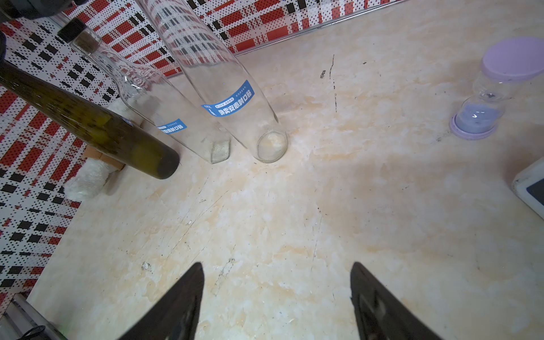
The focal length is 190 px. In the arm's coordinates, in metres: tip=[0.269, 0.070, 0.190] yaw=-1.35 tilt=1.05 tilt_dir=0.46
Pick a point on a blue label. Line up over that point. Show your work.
Blue label: pixel (223, 109)
Spot straight below the gripper: (330, 285)
Error right in the picture: about -0.084 m
Error up in the picture: about 0.177 m
Picture right, in the arm's axes = (cos(yaw), sin(yaw)) = (cos(-1.35), sin(-1.35)) = (0.219, -0.976)
Picture up, in the arm's axes = (-sin(yaw), cos(yaw)) = (0.976, 0.219)
Move = error right * picture right + error up * picture up = -0.084 * (0.219, -0.976) + 0.177 * (0.976, 0.219) = (0.154, 0.121) m
Goal = tip + move = (0.269, 0.070) + (0.154, 0.121) = (0.423, 0.191) m
Distance to move = sqrt(0.154^2 + 0.121^2) = 0.196 m
Lined up before the move (within 0.02 m)? 0.196 >= 0.02, so no
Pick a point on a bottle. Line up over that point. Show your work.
Bottle: pixel (148, 93)
Spot straight below the gripper: (330, 285)
Error right in the picture: about -0.198 m
Error up in the picture: about 0.219 m
Picture right, in the arm's axes = (cos(yaw), sin(yaw)) = (cos(-1.35), sin(-1.35)) = (0.219, -0.976)
Picture up, in the arm's axes = (-sin(yaw), cos(yaw)) = (0.976, 0.219)
Move = error right * picture right + error up * picture up = -0.198 * (0.219, -0.976) + 0.219 * (0.976, 0.219) = (0.170, 0.241) m
Goal = tip + move = (0.269, 0.070) + (0.170, 0.241) = (0.439, 0.311) m
Distance to move = sqrt(0.170^2 + 0.241^2) = 0.295 m
Lined up before the move (within 0.02 m)? 0.295 >= 0.02, so no
